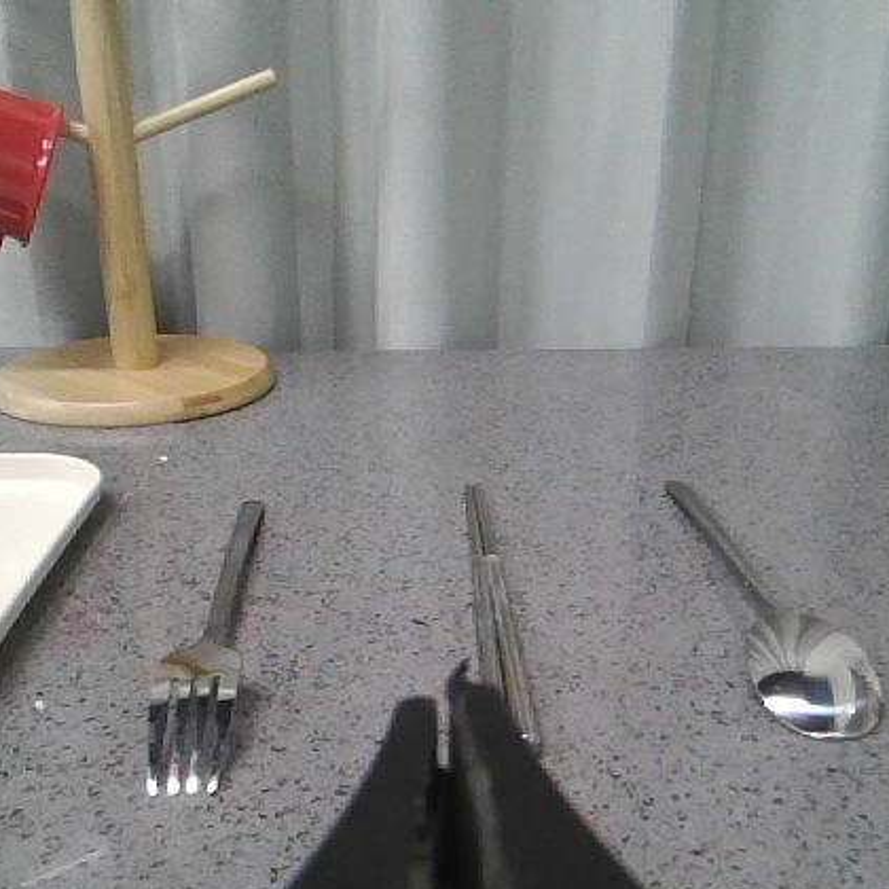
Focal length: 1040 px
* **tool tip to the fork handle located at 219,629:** 23.2 centimeters
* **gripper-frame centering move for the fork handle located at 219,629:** 7.3 centimeters to the left and 9.1 centimeters down
